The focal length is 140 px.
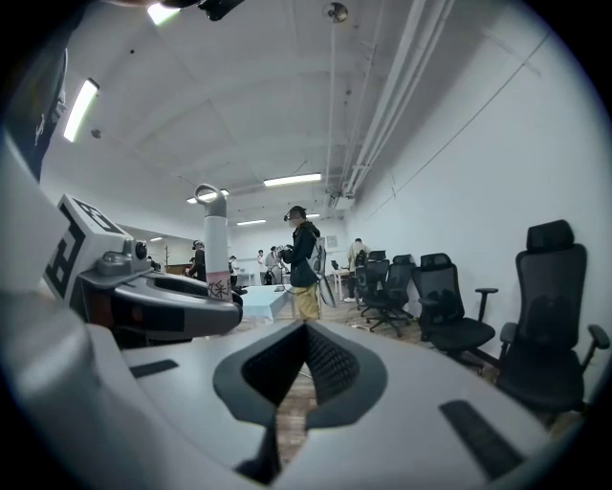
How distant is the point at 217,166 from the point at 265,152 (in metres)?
1.257

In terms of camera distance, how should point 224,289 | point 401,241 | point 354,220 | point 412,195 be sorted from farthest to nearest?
point 354,220, point 401,241, point 412,195, point 224,289

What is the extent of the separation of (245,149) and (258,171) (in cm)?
79.3

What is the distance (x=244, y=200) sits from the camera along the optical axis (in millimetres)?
4592

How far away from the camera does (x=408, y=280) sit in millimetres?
1829

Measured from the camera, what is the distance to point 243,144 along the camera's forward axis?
246.5 centimetres

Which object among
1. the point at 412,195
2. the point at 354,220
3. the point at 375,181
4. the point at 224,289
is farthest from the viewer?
the point at 354,220

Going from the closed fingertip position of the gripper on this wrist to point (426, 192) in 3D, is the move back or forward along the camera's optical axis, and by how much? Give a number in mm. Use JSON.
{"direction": "forward", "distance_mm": 1375}

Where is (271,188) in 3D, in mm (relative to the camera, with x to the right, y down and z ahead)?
(-1086, -1823, 4109)

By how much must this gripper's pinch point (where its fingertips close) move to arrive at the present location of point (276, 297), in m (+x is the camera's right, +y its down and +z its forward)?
(-0.301, 0.448, 1.311)

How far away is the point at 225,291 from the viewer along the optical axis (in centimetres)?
12.2

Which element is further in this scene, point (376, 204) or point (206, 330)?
point (376, 204)

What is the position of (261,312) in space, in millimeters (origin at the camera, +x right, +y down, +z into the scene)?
(-379, 536, 1116)

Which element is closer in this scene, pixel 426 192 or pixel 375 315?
pixel 426 192

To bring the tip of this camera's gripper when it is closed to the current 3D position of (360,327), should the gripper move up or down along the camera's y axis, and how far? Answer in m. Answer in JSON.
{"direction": "down", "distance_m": 1.173}

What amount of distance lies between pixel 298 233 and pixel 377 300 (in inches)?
59.98

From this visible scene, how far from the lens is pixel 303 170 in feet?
11.728

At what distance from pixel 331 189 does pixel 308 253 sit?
342.8 cm

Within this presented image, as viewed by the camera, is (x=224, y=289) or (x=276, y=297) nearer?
(x=224, y=289)

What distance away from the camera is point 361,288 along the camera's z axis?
8.646ft

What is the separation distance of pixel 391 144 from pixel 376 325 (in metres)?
3.002

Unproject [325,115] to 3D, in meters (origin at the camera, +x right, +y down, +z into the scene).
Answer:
(0.331, -2.363, 2.016)

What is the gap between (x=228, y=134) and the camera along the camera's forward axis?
84.42 inches

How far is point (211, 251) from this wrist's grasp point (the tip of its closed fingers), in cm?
9.8

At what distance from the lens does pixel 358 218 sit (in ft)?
14.493

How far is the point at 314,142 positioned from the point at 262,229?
399.8cm

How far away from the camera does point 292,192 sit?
14.818 feet
